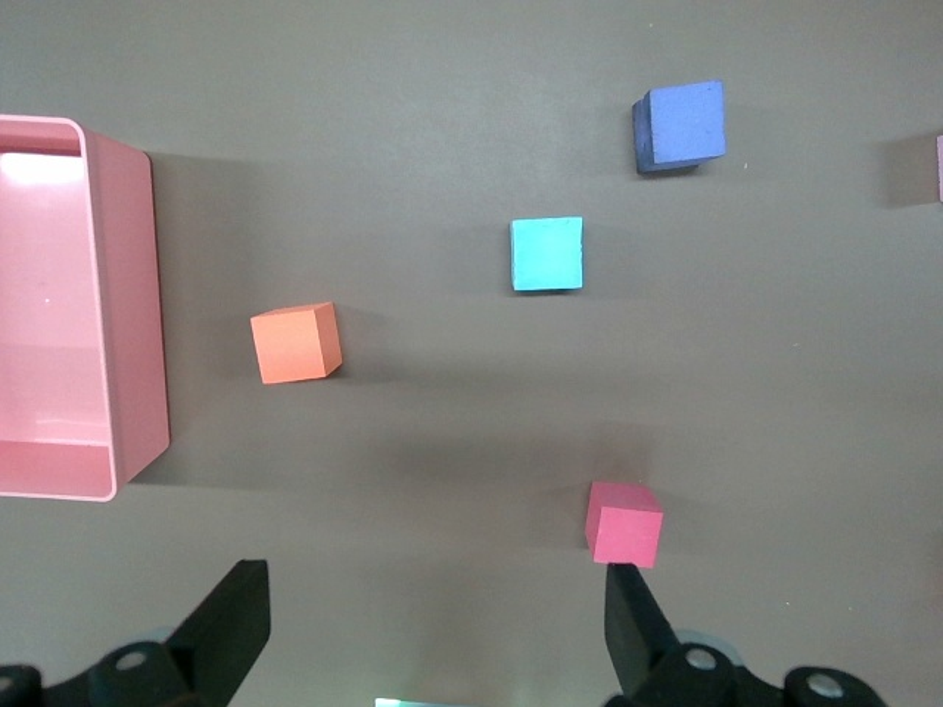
From where the picture was taken, the pink bin is about 58 cm away.
The span of the block located at x=296, y=338 from edge to edge is 8 cm.
The range from the camera to the block located at x=296, y=338 is 51 cm.
The segment joining the block located at x=296, y=338 and the pink bin located at x=83, y=386 has a length of 26 cm.
